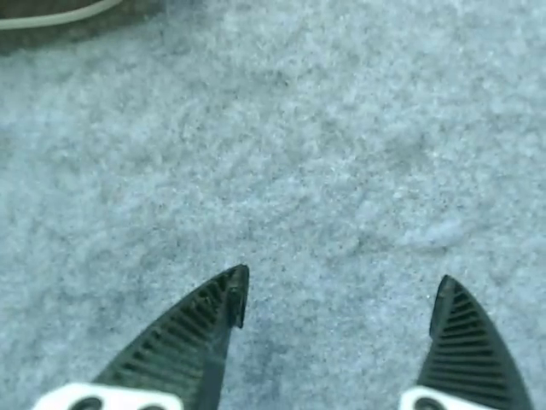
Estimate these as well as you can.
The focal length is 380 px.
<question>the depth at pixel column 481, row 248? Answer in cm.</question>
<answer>13.9 cm</answer>
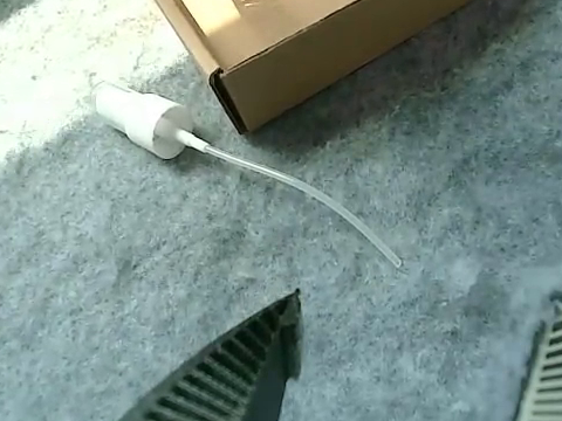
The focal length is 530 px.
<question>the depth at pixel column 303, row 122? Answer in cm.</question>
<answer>22.2 cm</answer>
